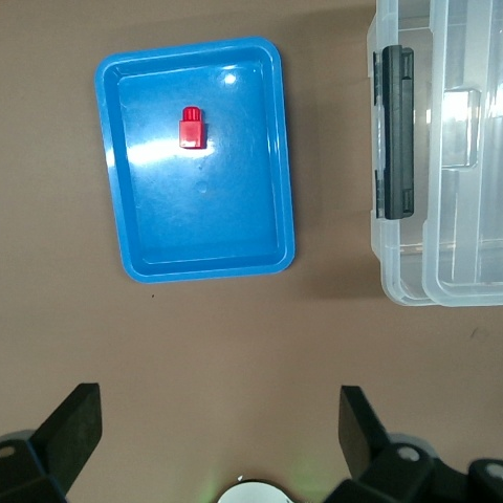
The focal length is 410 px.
The width across the blue tray at <203, 214> works out to 26.2 cm.
